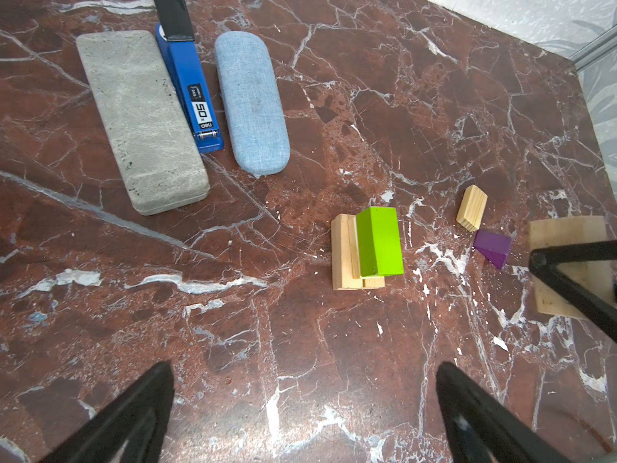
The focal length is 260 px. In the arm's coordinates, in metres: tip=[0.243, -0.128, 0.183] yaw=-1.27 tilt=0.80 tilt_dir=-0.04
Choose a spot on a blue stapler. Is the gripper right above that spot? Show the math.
Blue stapler: at (174, 31)
Spot straight below the gripper: (245, 337)
Gap right in the picture ≈ -0.089 m
Gap up in the picture ≈ 0.260 m
Picture right, in the arm's axes = (cos(yaw), sin(yaw)) = (cos(-1.27), sin(-1.27)) = (0.296, -0.955)
Picture up, in the arm's axes = (-sin(yaw), cos(yaw)) = (0.955, 0.296)
Move = gap right × picture right + gap up × picture up = -0.089 × (0.296, -0.955) + 0.260 × (0.955, 0.296) = (0.222, 0.162) m
Goal = tip + move = (0.243, -0.128) + (0.222, 0.162) = (0.465, 0.034) m
Distance to move = √(0.222² + 0.162²) = 0.275 m
Lined up (within 0.02 m)? 0.275 ≥ 0.02, so no
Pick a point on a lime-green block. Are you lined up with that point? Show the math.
Lime-green block: at (379, 243)
Spot straight below the gripper: (245, 337)
Gap right in the picture ≈ 0.108 m
Gap up in the picture ≈ 0.078 m
Picture right, in the arm's axes = (cos(yaw), sin(yaw)) = (cos(-1.27), sin(-1.27)) = (0.296, -0.955)
Picture up, in the arm's axes = (-sin(yaw), cos(yaw)) = (0.955, 0.296)
Move = gap right × picture right + gap up × picture up = 0.108 × (0.296, -0.955) + 0.078 × (0.955, 0.296) = (0.106, -0.080) m
Goal = tip + move = (0.243, -0.128) + (0.106, -0.080) = (0.349, -0.208) m
Distance to move = √(0.106² + (-0.080)²) = 0.133 m
Lined up (within 0.02 m)? 0.133 ≥ 0.02, so no
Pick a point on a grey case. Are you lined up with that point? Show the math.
Grey case: at (148, 129)
Spot straight below the gripper: (245, 337)
Gap right in the picture ≈ -0.101 m
Gap up in the picture ≈ 0.171 m
Picture right, in the arm's axes = (cos(yaw), sin(yaw)) = (cos(-1.27), sin(-1.27)) = (0.296, -0.955)
Picture up, in the arm's axes = (-sin(yaw), cos(yaw)) = (0.955, 0.296)
Move = gap right × picture right + gap up × picture up = -0.101 × (0.296, -0.955) + 0.171 × (0.955, 0.296) = (0.133, 0.147) m
Goal = tip + move = (0.243, -0.128) + (0.133, 0.147) = (0.376, 0.019) m
Distance to move = √(0.133² + 0.147²) = 0.198 m
Lined up (within 0.02 m)? 0.198 ≥ 0.02, so no
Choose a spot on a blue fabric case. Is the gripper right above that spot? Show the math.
Blue fabric case: at (258, 136)
Spot straight below the gripper: (245, 337)
Gap right in the picture ≈ -0.003 m
Gap up in the picture ≈ 0.184 m
Picture right, in the arm's axes = (cos(yaw), sin(yaw)) = (cos(-1.27), sin(-1.27)) = (0.296, -0.955)
Picture up, in the arm's axes = (-sin(yaw), cos(yaw)) = (0.955, 0.296)
Move = gap right × picture right + gap up × picture up = -0.003 × (0.296, -0.955) + 0.184 × (0.955, 0.296) = (0.175, 0.057) m
Goal = tip + move = (0.243, -0.128) + (0.175, 0.057) = (0.418, -0.071) m
Distance to move = √(0.175² + 0.057²) = 0.184 m
Lined up (within 0.02 m)? 0.184 ≥ 0.02, so no
